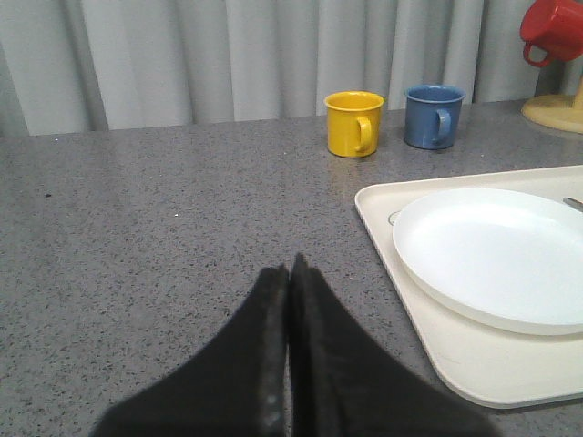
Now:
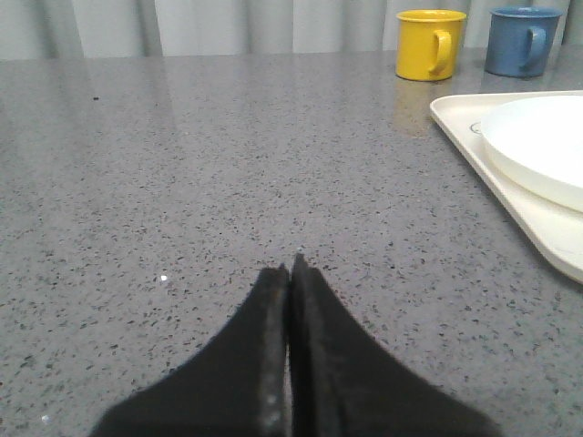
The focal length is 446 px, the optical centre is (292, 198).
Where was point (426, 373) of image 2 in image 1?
out of view
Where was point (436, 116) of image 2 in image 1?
[359, 210]
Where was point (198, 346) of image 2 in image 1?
out of view
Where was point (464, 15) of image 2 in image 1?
[382, 100]
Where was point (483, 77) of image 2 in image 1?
[402, 151]
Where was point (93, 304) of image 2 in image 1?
out of view
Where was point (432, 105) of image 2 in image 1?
[356, 198]
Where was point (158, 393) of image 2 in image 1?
on the gripper
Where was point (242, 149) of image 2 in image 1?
[192, 256]
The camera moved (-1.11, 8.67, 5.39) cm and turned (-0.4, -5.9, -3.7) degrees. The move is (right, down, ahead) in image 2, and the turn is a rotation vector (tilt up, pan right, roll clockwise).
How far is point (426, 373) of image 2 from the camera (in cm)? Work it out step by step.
In image 1: out of view, so can't triangulate
Estimated depth ≈ 17.1 cm
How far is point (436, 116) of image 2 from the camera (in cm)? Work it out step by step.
In image 1: (359, 210)
Lens distortion: small
Without the rotation = (359, 210) rotated by (0.4, 5.9, 3.7) degrees = (406, 213)
Shift in y = 213 - 116 = 97 px
Pixels from centre = 213 - 198 = 15 px
Depth = (focal length * move down - pixels from centre * move ahead) / shift = (446 * 8.67 - 15 * 5.39) / 97 = (3866.82 - 80.85) / 97 = 3785.97 / 97 = 39.0 cm
